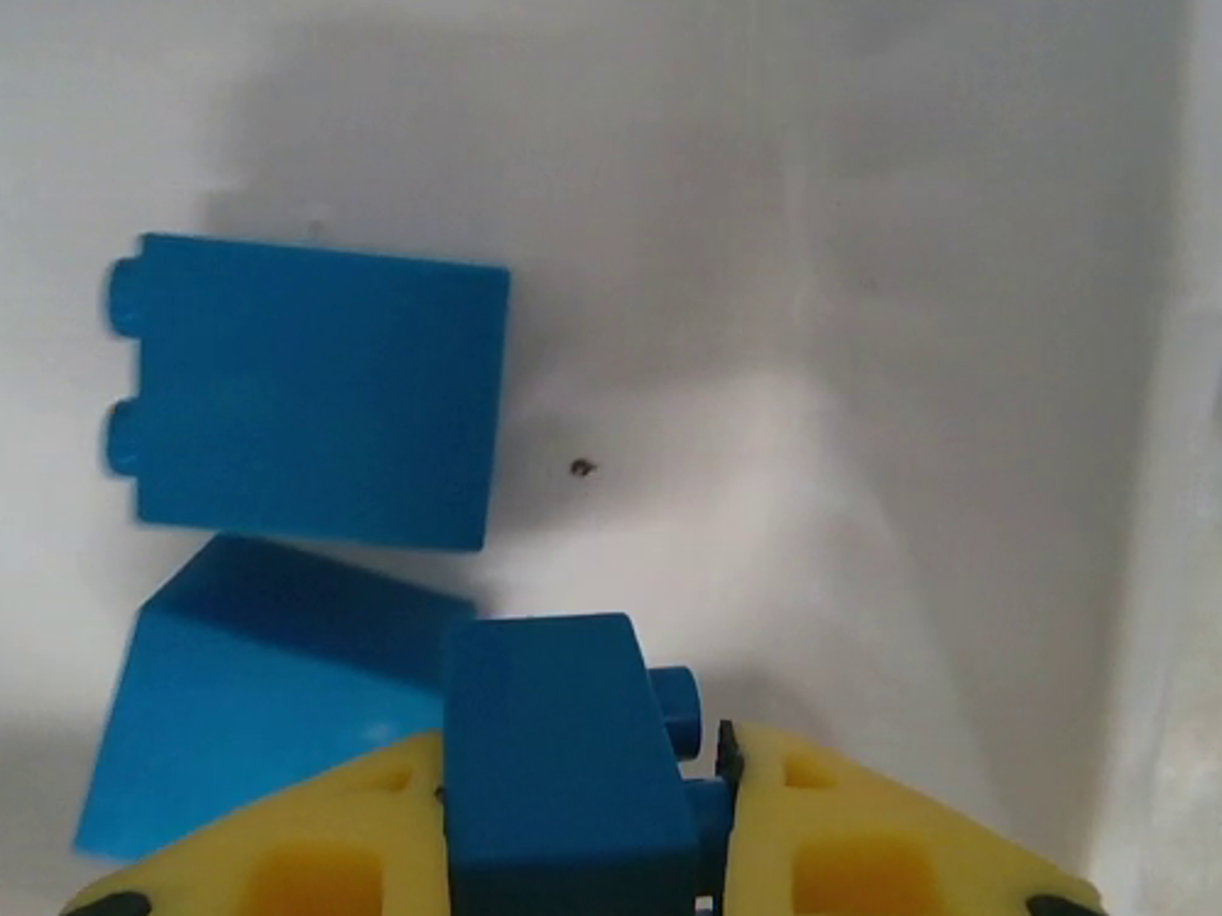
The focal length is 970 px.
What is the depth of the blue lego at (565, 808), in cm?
7.4
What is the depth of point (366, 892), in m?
0.07
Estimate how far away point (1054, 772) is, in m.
0.15
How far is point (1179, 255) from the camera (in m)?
0.14
